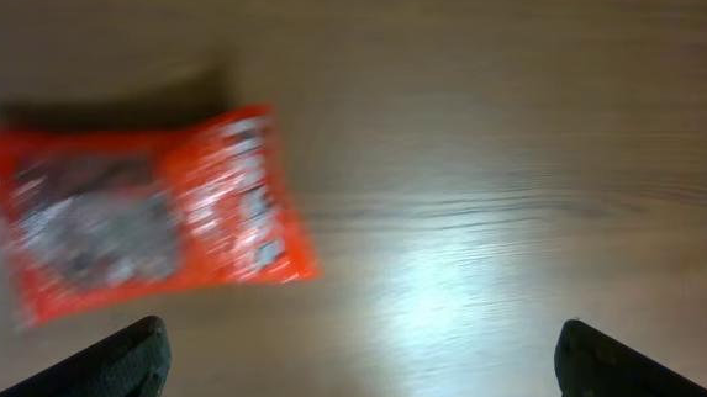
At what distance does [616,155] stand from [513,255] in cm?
11.0

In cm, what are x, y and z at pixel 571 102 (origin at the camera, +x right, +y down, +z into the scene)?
(15.4, -6.8, 27.7)

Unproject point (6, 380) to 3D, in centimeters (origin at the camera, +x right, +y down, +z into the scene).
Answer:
(-21.9, 11.5, 25.7)

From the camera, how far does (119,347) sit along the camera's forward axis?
7.8 cm

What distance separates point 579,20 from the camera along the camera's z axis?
0.841ft

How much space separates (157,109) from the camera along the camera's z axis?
0.719 feet

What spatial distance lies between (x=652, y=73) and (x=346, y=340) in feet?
0.987

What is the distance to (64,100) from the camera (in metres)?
0.208

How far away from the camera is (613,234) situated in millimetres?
334

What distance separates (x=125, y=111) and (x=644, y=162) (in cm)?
36.9

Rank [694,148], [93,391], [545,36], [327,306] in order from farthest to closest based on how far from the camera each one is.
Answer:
[694,148] → [327,306] → [545,36] → [93,391]

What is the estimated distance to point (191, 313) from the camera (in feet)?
0.884

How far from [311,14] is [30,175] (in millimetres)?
164

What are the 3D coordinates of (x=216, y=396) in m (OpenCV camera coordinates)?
(-0.101, 0.147, 0.299)

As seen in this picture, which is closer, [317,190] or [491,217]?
[317,190]

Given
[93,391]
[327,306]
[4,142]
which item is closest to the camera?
[93,391]

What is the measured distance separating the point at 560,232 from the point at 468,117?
13.4cm

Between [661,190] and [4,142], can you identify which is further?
[661,190]

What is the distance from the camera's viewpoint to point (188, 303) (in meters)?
0.266

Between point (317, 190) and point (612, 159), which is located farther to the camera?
point (612, 159)

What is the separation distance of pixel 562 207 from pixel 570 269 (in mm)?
63

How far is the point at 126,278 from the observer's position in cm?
22.2

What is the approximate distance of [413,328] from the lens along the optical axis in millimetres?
320
